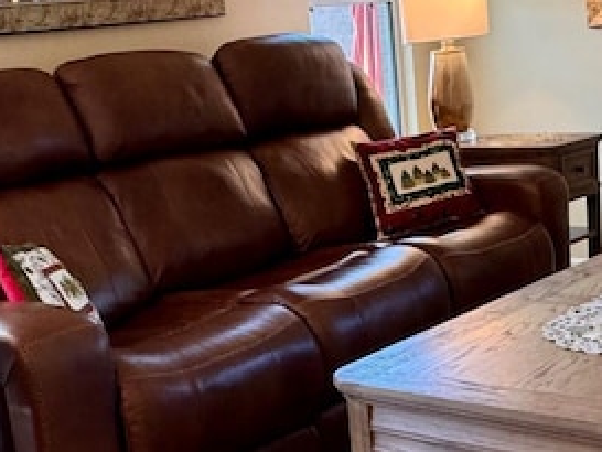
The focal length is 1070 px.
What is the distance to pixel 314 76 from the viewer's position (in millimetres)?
3652

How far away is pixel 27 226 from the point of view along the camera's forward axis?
273 cm

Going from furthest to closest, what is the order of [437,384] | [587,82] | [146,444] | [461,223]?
1. [587,82]
2. [461,223]
3. [146,444]
4. [437,384]

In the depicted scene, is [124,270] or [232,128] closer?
[124,270]

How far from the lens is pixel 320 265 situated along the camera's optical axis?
3025 mm

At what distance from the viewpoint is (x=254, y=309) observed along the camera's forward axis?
254 centimetres

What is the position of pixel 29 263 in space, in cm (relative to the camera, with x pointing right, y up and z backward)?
(-60, -8, -238)

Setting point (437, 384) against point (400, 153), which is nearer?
point (437, 384)

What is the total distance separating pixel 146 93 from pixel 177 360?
43.9 inches

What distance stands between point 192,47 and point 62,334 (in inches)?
75.1

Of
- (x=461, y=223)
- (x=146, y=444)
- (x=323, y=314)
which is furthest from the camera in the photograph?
(x=461, y=223)

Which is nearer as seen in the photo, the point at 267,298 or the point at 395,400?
the point at 395,400

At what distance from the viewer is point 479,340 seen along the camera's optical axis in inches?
79.8

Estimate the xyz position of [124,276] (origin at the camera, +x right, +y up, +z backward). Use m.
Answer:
(-0.47, -0.13, -2.84)

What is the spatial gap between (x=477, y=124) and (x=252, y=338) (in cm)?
271

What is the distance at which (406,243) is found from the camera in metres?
3.10

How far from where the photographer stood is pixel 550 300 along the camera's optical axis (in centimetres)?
226

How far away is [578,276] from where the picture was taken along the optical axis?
8.00ft

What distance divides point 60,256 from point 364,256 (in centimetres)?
84

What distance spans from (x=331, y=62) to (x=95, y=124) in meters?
1.05

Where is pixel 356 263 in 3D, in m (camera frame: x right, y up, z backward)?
(0.15, -0.10, -2.94)

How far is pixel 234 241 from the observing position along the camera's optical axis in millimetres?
3147

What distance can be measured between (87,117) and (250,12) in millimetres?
1169
